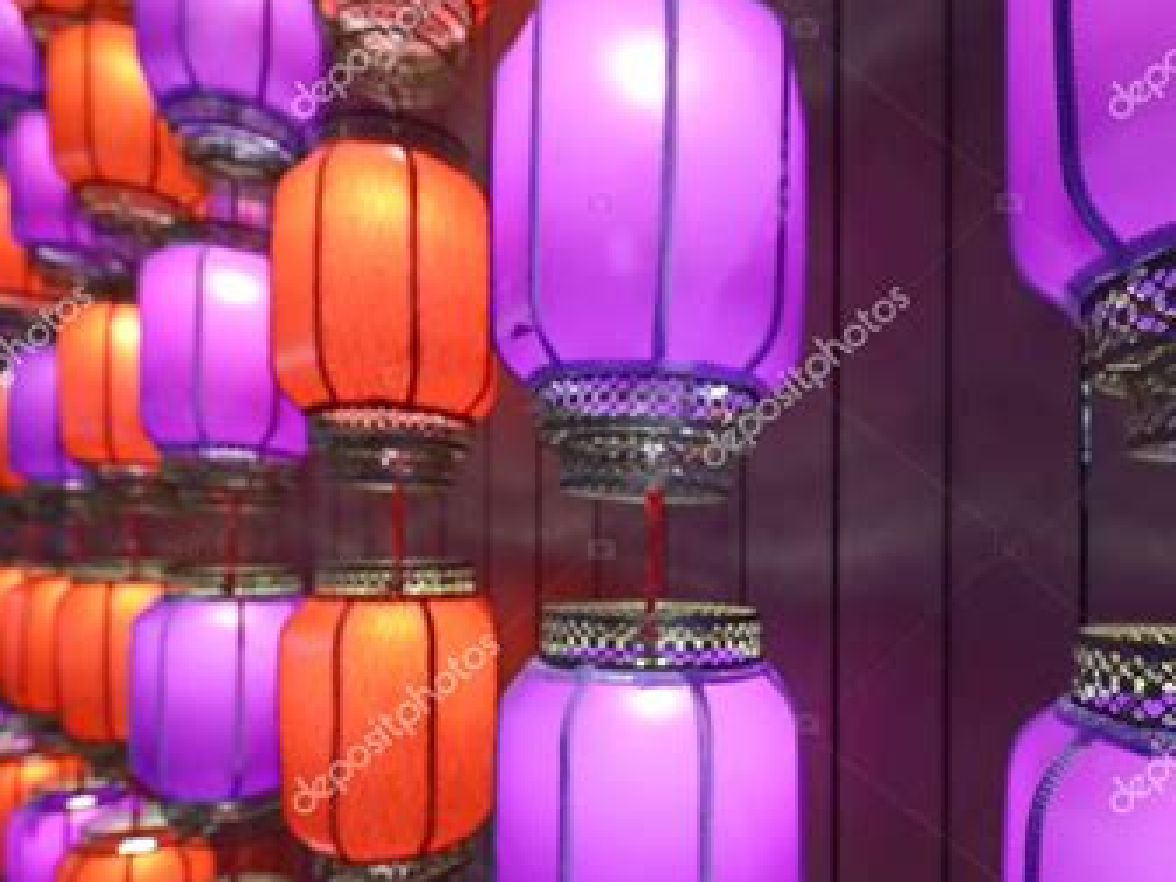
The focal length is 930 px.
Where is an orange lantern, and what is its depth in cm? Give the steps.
Position in the image: (383, 302)
Opposite edges: (362, 141), (397, 474)
Span in pixels = sqrt((397 - 362)**2 + (474 - 141)**2) = 335 px
Actual span ~ 36.9 cm
Distance from the camera = focal length * actual span / span in pixels = 930 * 36.9 / 335 = 102.4 cm
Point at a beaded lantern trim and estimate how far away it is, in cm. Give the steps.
Position in the image: (642, 435)
Opposite edges: (540, 425), (740, 442)
Span in pixels = sqrt((740 - 540)**2 + (442 - 425)**2) = 201 px
Actual span ~ 17.3 cm
Distance from the camera = focal length * actual span / span in pixels = 930 * 17.3 / 201 = 80.0 cm
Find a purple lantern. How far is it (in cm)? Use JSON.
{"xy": [649, 820], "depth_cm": 73.4}
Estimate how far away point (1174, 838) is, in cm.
49.6
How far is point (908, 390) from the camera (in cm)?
111.9
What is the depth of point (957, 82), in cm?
107.5
